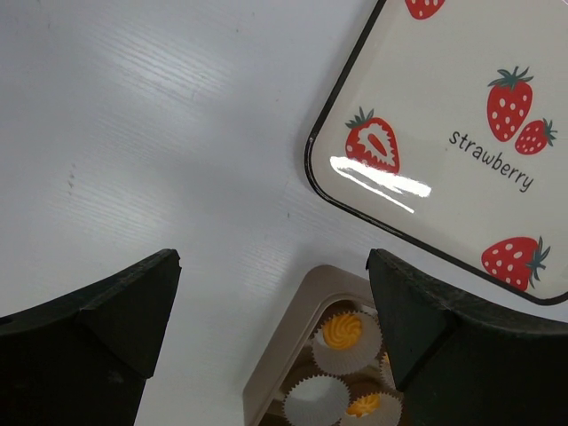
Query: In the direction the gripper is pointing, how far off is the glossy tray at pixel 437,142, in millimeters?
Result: I'd say 169 mm.
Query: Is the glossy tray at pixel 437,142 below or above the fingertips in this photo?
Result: The glossy tray at pixel 437,142 appears above the fingertips in the photo.
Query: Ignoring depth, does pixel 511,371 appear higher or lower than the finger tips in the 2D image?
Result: In the 2D image, pixel 511,371 appears lower than the finger tips.
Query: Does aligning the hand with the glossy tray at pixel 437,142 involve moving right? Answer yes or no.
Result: yes
